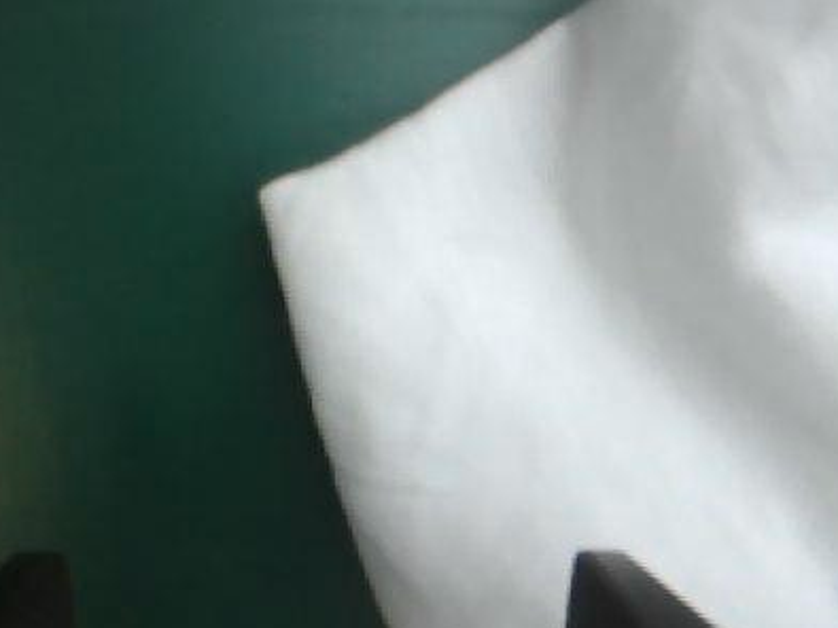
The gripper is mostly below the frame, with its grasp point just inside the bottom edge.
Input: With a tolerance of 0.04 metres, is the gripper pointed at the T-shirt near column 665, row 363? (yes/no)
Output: No.
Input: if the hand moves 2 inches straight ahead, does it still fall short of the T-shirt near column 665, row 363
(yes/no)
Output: No.
